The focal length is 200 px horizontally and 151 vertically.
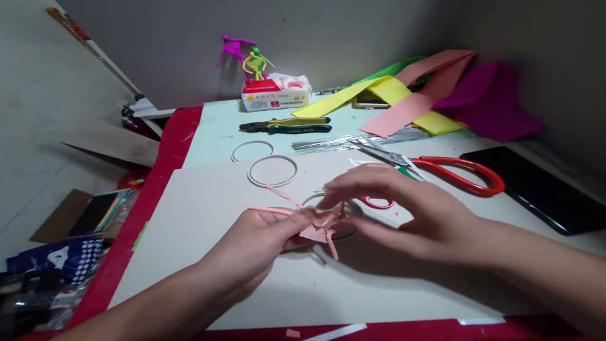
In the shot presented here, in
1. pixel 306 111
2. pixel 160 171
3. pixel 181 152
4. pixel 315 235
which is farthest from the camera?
pixel 306 111

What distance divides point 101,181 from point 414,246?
1.677 meters

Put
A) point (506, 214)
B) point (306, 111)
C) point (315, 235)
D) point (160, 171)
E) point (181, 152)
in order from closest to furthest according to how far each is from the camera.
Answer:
point (315, 235)
point (506, 214)
point (160, 171)
point (181, 152)
point (306, 111)

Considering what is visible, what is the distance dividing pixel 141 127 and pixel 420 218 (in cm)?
187.1

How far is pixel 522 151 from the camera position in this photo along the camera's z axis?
335 mm

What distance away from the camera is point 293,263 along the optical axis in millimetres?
234

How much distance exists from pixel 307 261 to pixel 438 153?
29.5 cm

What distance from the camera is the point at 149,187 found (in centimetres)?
34.3

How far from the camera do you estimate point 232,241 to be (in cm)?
16.2

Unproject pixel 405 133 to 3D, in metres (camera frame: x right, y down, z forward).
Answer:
(0.194, -0.095, 0.396)

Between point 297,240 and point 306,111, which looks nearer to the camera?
point 297,240

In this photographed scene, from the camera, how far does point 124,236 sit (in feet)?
0.907

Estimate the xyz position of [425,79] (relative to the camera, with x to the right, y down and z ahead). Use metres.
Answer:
(0.292, -0.291, 0.496)

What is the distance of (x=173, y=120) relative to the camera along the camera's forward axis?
524 mm

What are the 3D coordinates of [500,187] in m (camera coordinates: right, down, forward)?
(0.256, 0.028, 0.283)

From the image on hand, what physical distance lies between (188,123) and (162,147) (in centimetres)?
11.0

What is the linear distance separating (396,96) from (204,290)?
0.553 metres

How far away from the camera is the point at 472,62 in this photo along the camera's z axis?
1.417ft

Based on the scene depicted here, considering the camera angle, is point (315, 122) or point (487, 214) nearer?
point (487, 214)

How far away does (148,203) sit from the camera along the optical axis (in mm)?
311

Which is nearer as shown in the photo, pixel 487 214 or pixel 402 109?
pixel 487 214

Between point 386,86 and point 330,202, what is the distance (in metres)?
0.465

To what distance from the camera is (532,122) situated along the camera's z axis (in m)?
0.360
